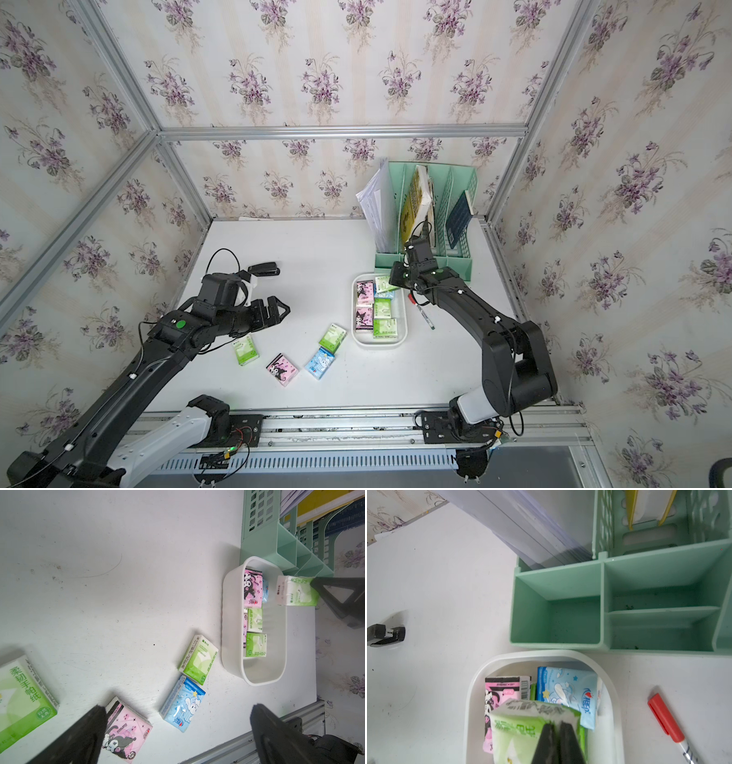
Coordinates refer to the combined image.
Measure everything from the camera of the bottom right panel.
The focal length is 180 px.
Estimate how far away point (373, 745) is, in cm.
35.5
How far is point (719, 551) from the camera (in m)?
0.121
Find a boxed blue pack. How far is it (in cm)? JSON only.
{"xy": [568, 688], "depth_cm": 18.9}
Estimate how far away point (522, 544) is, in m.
0.164
